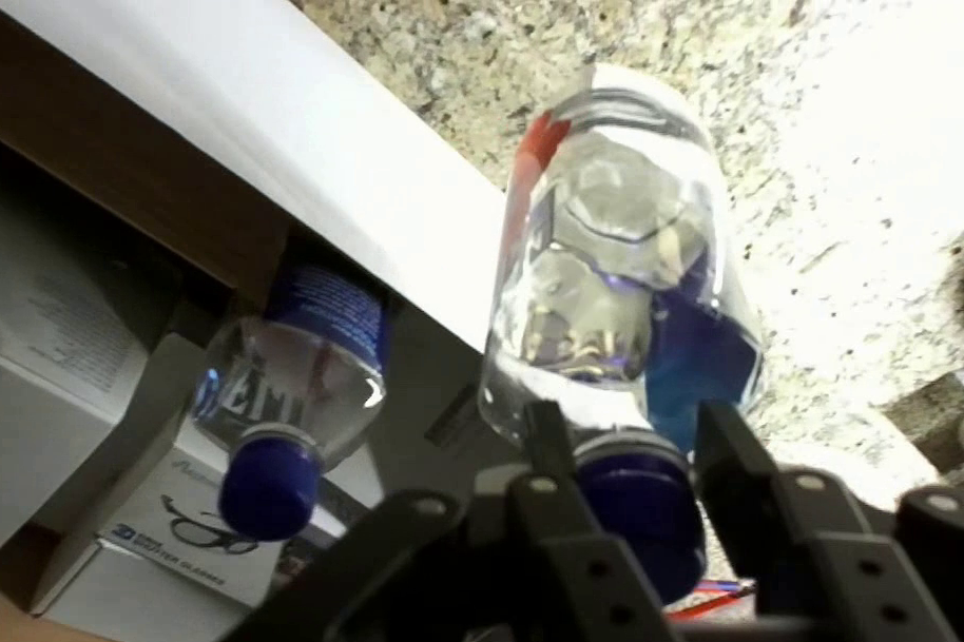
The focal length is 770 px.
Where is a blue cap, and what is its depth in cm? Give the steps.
Location: (268, 488)
Endpoints: (254, 537), (287, 438)
Size in pixels = √((287 - 254)² + (537 - 438)²) = 104 px
Physical size ≈ 3.3 cm
Distance = focal length × physical size / size in pixels = 770 × 3.3 / 104 = 24.4 cm
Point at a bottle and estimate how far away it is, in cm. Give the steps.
Location: (287, 404)
Endpoints: (211, 344), (360, 441)
Size in pixels = √((360 - 211)² + (441 - 344)²) = 178 px
Physical size ≈ 6.7 cm
Distance = focal length × physical size / size in pixels = 770 × 6.7 / 178 = 29.0 cm
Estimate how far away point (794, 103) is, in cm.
66.3
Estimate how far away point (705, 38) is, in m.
0.624
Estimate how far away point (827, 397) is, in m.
0.719
